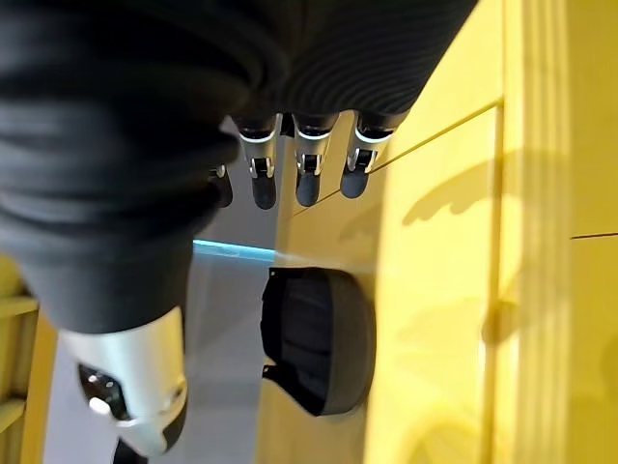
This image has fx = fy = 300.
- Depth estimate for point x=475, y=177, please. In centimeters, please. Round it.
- 23 centimeters
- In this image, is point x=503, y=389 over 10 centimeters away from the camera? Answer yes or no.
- yes
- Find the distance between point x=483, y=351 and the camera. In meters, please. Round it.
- 0.21 meters
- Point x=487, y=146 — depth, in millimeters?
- 228 millimeters
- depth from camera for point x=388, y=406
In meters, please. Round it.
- 0.29 meters
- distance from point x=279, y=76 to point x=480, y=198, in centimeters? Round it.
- 22 centimeters
